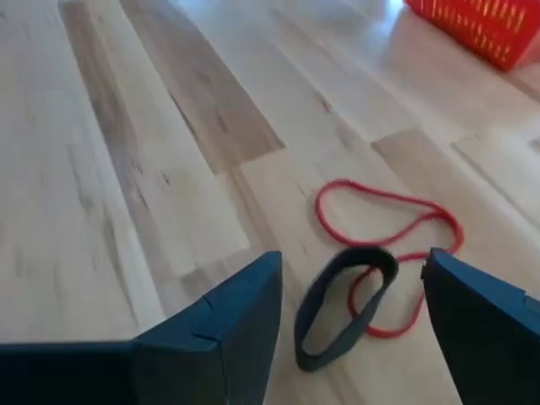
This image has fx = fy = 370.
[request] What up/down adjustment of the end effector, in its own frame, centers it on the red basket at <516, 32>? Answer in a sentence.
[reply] The up/down move of the end effector in its own frame that lines it up with the red basket at <516, 32> is 7.8 centimetres up.
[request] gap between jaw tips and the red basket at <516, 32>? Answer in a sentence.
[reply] Distance from the claw tips to the red basket at <516, 32> is estimated at 23.4 centimetres.
